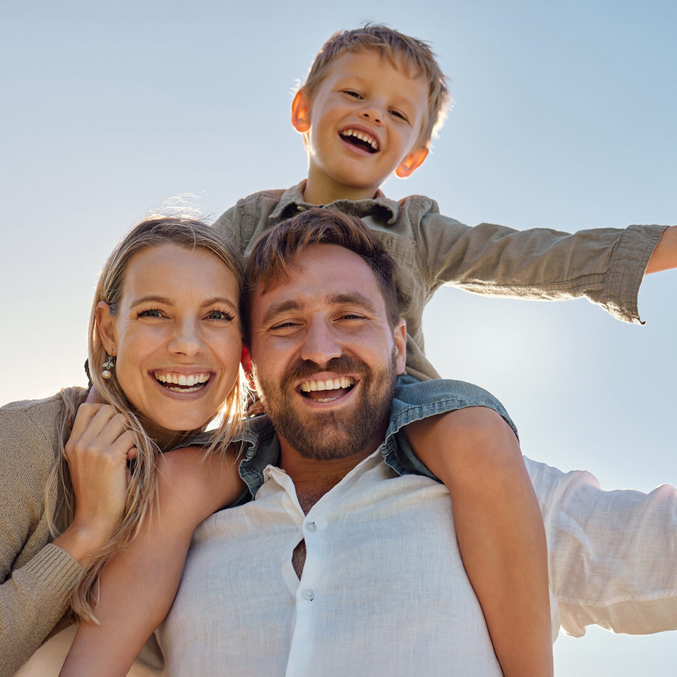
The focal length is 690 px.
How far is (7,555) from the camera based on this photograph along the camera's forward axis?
2.17 meters

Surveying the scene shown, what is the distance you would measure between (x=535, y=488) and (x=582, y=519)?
0.65 ft

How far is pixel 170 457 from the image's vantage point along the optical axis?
2.55m

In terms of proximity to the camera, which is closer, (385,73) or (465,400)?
(465,400)

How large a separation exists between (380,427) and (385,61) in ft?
6.39

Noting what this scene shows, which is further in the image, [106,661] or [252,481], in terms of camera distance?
[252,481]

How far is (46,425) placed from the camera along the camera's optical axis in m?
2.44

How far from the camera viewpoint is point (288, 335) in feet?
8.93

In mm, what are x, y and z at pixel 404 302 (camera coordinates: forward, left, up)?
(3395, -324, 179)

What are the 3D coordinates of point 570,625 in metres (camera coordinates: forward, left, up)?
(2.50, -0.84, -1.05)

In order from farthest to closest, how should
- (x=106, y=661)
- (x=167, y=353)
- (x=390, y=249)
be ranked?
(x=390, y=249)
(x=167, y=353)
(x=106, y=661)

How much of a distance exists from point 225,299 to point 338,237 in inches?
22.3

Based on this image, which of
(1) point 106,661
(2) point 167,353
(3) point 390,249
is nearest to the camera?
(1) point 106,661

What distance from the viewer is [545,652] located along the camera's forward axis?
2.01 m

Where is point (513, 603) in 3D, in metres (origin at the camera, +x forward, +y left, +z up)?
(2.03, -0.52, -0.78)

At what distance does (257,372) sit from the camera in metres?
2.78

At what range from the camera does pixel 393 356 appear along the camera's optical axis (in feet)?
9.08

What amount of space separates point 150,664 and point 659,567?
1.79 meters

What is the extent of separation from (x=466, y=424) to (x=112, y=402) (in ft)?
4.34

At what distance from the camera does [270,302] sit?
9.07 feet

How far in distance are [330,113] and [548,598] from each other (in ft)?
8.15

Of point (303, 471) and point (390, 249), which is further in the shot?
point (390, 249)

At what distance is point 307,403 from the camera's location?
264 cm
